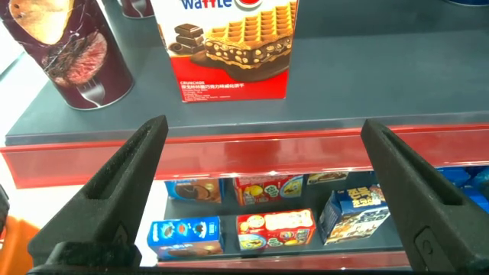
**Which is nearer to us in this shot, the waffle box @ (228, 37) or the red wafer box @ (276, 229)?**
The waffle box

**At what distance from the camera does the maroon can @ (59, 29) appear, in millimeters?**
179 millimeters

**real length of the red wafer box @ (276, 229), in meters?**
0.145 meters

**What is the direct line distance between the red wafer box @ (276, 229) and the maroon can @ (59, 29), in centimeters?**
42.1 centimeters

